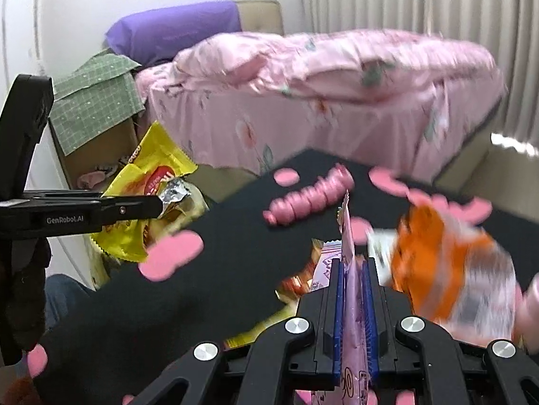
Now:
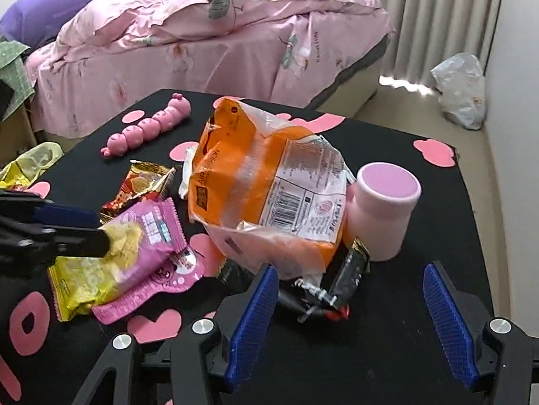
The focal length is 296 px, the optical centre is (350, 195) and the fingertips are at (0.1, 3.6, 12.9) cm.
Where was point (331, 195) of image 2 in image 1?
[505, 299]
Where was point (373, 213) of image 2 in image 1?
out of view
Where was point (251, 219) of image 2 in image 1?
[443, 315]
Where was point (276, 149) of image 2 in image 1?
[461, 253]
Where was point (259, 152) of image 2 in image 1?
[447, 256]
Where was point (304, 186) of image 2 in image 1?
[484, 289]
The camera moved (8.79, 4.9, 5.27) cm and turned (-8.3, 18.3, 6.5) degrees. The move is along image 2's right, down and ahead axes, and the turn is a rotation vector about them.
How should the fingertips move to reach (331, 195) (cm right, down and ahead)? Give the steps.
Same point in image 1: (505, 299)
Lens distortion: too large to triangulate
Depth by eye ≈ 24.5 cm
Right of the camera = (x − centre x) × depth / focal length = (331 − 350) × 24.5 / 296 = -1.6 cm
Down from the camera = (y − centre y) × depth / focal length = (195 − 195) × 24.5 / 296 = 0.0 cm
Offset = (right, down, depth) − fingertips = (-1.6, 0.0, 24.5) − (0.1, 3.6, 12.9) = (-1.7, -3.6, 11.6) cm
Between the fingers? no
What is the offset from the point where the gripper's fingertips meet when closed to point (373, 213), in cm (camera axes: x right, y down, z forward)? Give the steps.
Same point in image 1: out of view, so can't triangulate
Depth by eye ≈ 21.5 cm
Right of the camera = (x − centre x) × depth / focal length = (373 − 350) × 21.5 / 296 = 1.7 cm
Down from the camera = (y − centre y) × depth / focal length = (213 − 195) × 21.5 / 296 = 1.3 cm
Offset = (right, down, depth) − fingertips = (1.7, 1.3, 21.5) − (0.1, 3.6, 12.9) = (1.6, -2.3, 8.6) cm
Between the fingers? no
